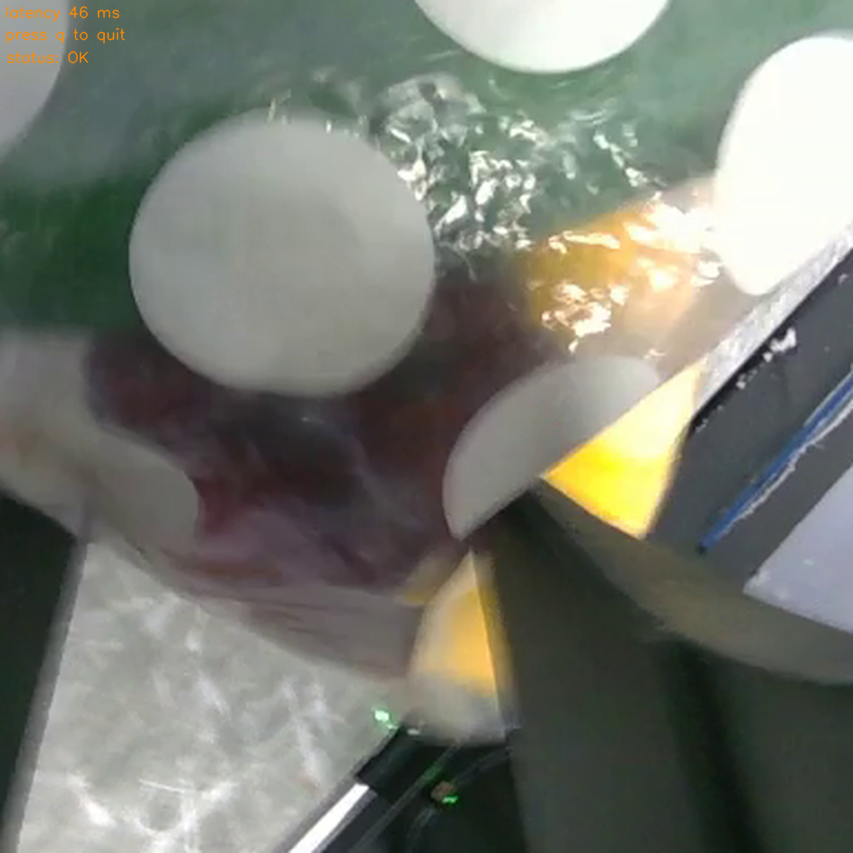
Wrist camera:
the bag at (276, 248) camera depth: 9.6 cm
